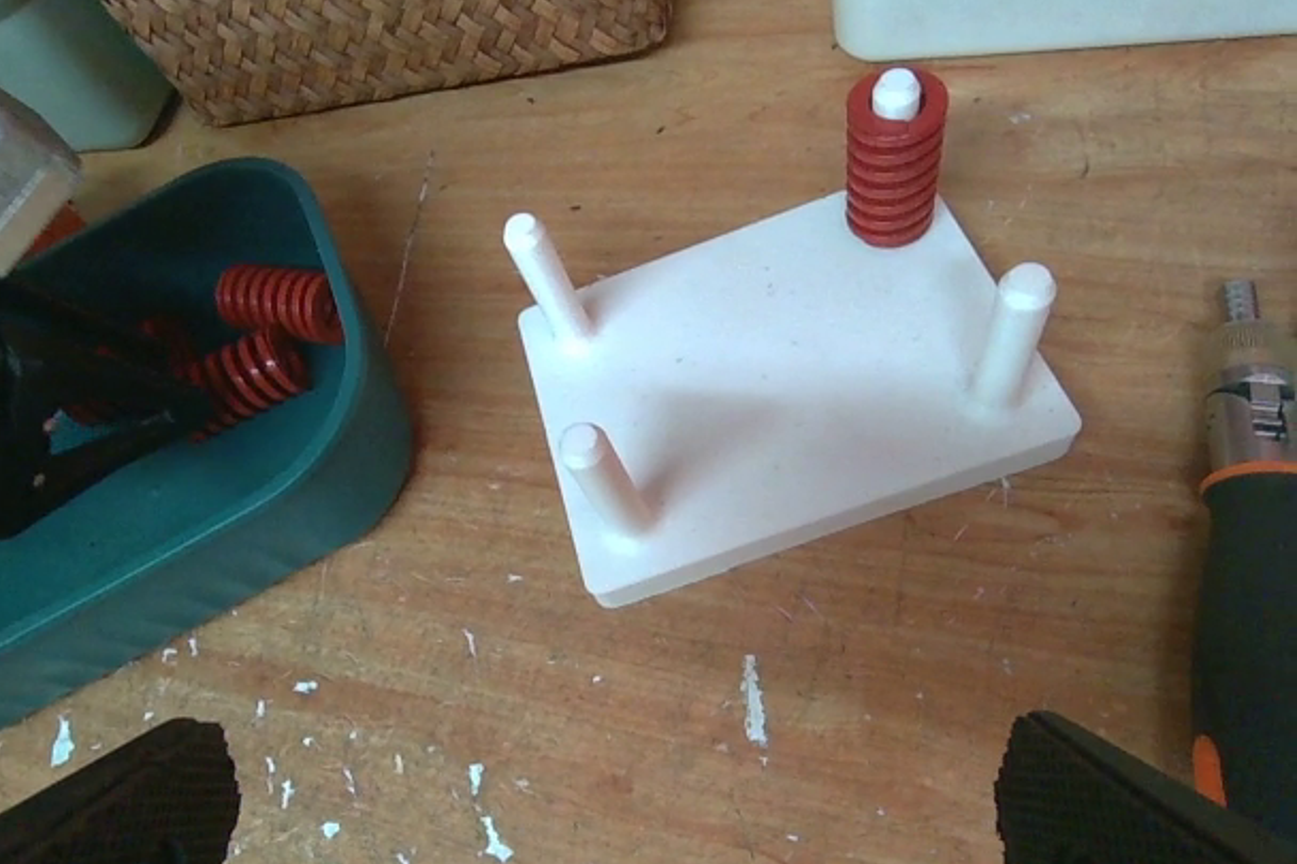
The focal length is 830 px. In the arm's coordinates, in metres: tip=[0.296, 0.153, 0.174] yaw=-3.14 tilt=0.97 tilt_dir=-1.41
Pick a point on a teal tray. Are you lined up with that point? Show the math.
Teal tray: at (180, 237)
Going straight down, the gripper lands at: (748, 842)
Gap right in the picture ≈ -0.212 m
Gap up in the picture ≈ 0.224 m
Picture right, in the arm's axes = (cos(yaw), sin(yaw)) = (cos(-3.14), sin(-3.14)) = (-1.000, -0.002)
Picture up, in the arm's axes = (-sin(yaw), cos(yaw)) = (0.002, -1.000)
Move = gap right · picture right + gap up · picture up = -0.212 · (-1.000, -0.002) + 0.224 · (0.002, -1.000) = (0.212, -0.224) m
Target = tip + move = (0.296, 0.153) + (0.212, -0.224) = (0.508, -0.071) m
Length of the move = √(0.212² + (-0.224)²) = 0.308 m
Lined up (within 0.02 m)? 0.308 ≥ 0.02, so no
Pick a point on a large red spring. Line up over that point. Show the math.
Large red spring: at (892, 154)
Going straight down, the gripper lands at: (748, 842)
Gap right in the picture ≈ 0.063 m
Gap up in the picture ≈ 0.190 m
Picture right, in the arm's axes = (cos(yaw), sin(yaw)) = (cos(-3.14), sin(-3.14)) = (-1.000, -0.002)
Picture up, in the arm's axes = (-sin(yaw), cos(yaw)) = (0.002, -1.000)
Move = gap right · picture right + gap up · picture up = 0.063 · (-1.000, -0.002) + 0.190 · (0.002, -1.000) = (-0.063, -0.190) m
Target = tip + move = (0.296, 0.153) + (-0.063, -0.190) = (0.233, -0.037) m
Length of the move = √((-0.063)² + (-0.190)²) = 0.200 m
Lined up before the move (within 0.02 m)? 0.200 ≥ 0.02, so no
